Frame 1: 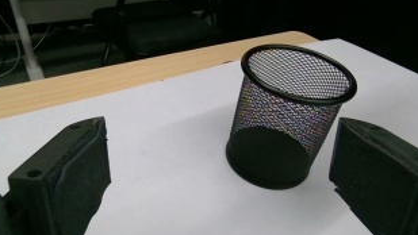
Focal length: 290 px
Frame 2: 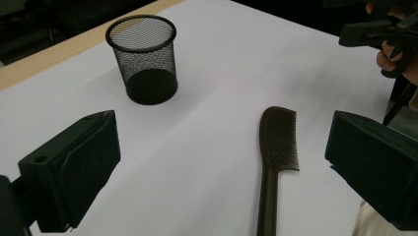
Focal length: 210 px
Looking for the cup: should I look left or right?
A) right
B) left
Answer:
B)
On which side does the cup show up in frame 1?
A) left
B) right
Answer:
B)
